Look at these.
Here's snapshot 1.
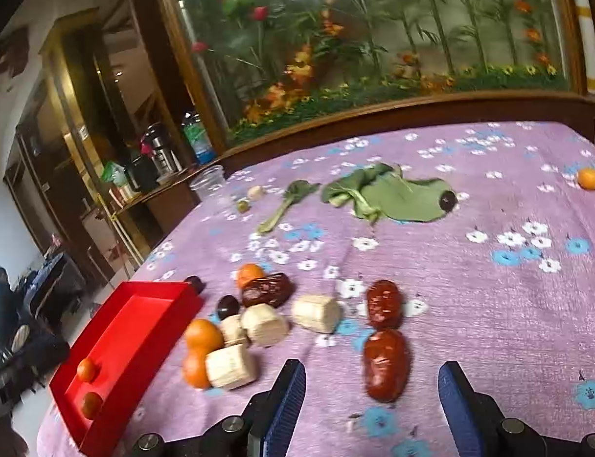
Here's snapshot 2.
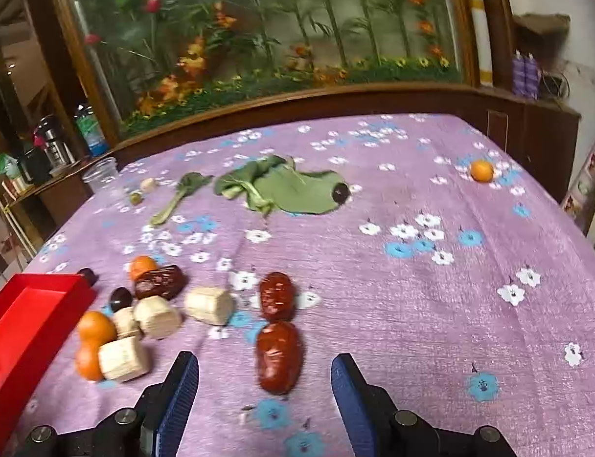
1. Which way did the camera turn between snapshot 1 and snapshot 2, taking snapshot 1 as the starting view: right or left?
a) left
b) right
b
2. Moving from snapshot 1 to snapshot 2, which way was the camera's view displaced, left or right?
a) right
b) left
a
